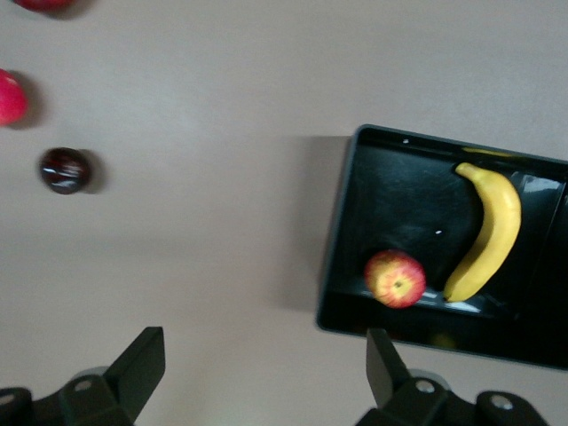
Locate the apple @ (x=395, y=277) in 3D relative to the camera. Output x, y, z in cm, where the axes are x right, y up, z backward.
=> (13.5, -7.5, -42.6)
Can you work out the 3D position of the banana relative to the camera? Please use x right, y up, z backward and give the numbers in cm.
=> (26.3, -4.8, -44.5)
